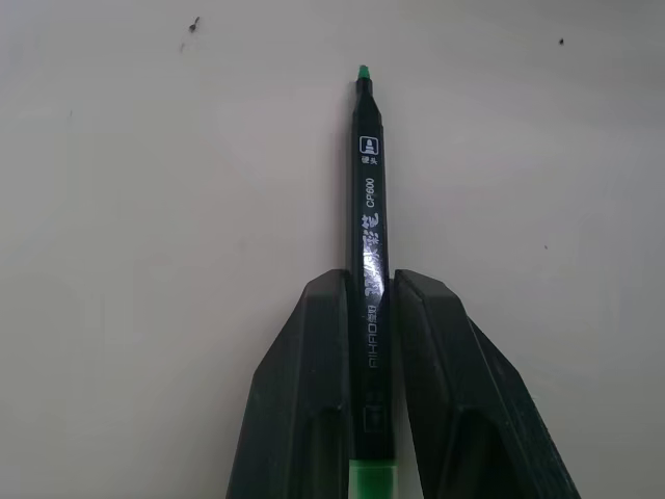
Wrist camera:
d(the thin black plastic marker @ (368, 251), the point at (318, 167)):
3.2 cm.
distance the point at (402, 355) to the point at (233, 297):
4.3 cm.
true distance the point at (186, 323) to the point at (429, 288):
5.8 cm.
the thin black plastic marker @ (368, 251) observed depth:
9.7 cm.
